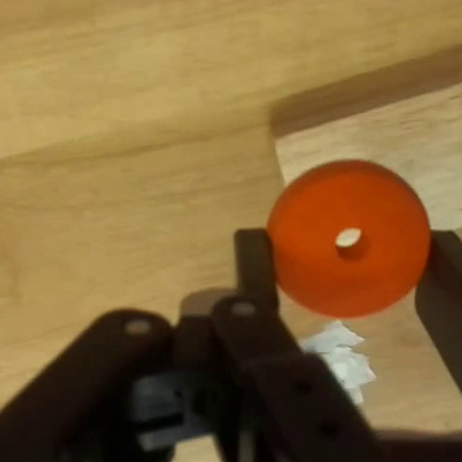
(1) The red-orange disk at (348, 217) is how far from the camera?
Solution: around 15.3 centimetres
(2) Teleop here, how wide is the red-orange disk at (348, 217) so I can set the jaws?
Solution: around 3.4 centimetres
